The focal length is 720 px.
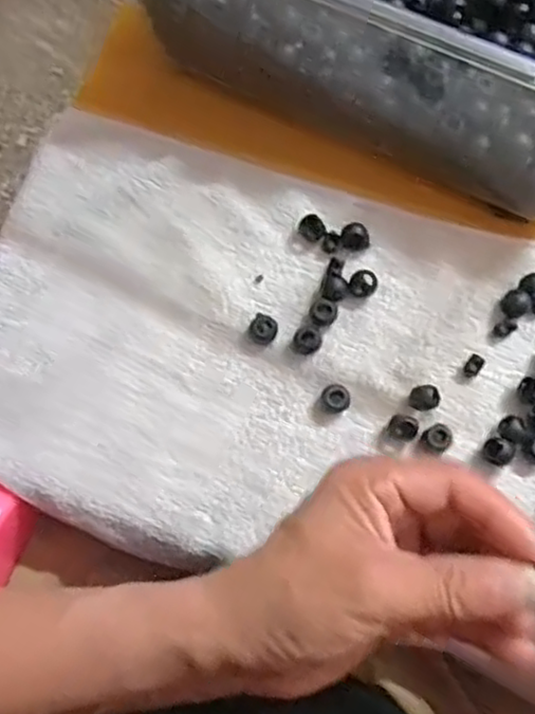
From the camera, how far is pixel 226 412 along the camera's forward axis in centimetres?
38.5

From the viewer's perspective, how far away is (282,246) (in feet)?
1.34

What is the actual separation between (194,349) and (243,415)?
0.05m

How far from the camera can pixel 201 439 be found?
381 millimetres

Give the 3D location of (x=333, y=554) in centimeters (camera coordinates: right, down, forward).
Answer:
(2.5, 7.4, 27.4)

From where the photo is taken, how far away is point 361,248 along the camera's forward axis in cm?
40.4

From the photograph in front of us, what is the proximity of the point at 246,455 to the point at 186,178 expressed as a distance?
0.17 m

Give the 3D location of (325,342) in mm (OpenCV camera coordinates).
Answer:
(31, -8, 392)

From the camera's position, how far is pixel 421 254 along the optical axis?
0.41 meters

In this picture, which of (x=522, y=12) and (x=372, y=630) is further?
(x=522, y=12)

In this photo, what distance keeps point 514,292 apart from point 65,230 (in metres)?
0.25

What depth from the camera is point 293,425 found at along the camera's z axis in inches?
15.03

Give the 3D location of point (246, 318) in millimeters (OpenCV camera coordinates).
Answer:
(-11, -21, 398)

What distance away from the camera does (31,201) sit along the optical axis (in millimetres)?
411

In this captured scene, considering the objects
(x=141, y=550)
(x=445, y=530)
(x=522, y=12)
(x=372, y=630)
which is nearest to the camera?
(x=372, y=630)

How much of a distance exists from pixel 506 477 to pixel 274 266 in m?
0.17

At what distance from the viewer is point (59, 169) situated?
41.1 centimetres

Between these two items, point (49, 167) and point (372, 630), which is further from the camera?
point (49, 167)

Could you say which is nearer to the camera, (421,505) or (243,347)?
(421,505)

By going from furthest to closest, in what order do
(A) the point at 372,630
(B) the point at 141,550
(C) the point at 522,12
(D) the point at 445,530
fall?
(C) the point at 522,12 > (B) the point at 141,550 > (D) the point at 445,530 > (A) the point at 372,630

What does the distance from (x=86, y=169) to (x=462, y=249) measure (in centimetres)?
22.2

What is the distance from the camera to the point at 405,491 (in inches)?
11.46

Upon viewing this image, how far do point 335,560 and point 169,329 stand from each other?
0.574 feet
